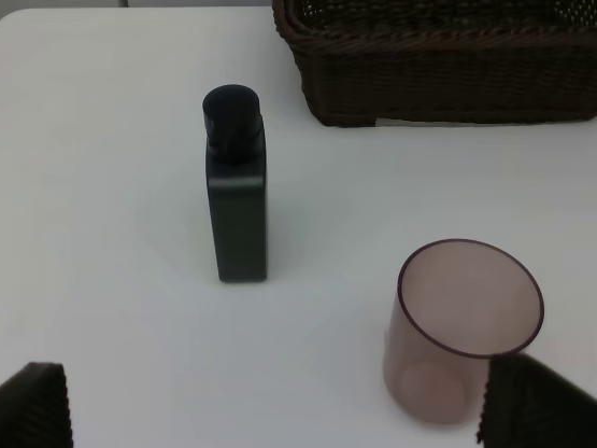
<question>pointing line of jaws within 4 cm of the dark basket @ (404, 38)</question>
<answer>Nope.</answer>
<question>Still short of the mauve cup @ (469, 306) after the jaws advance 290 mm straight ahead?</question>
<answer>Nope.</answer>
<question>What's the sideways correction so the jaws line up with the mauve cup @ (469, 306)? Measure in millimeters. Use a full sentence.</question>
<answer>Measured left/right from the fingertips, the mauve cup @ (469, 306) sits 111 mm to the right.</answer>
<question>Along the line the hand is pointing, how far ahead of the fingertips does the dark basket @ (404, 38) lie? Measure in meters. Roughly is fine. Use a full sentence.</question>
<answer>Moving straight along its axis, the tool tip reaches the level of the dark basket @ (404, 38) after 0.36 m.</answer>
